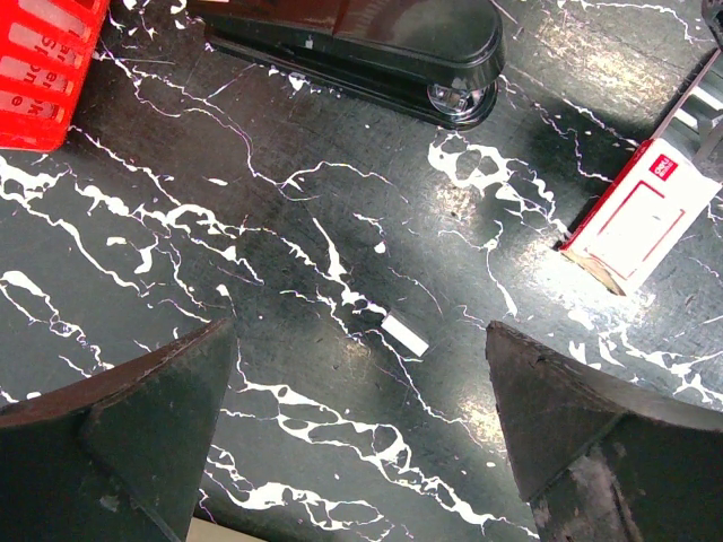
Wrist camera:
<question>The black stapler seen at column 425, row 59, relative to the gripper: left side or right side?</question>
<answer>right</answer>
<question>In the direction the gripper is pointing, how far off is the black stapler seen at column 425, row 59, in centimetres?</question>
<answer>8.5 cm</answer>
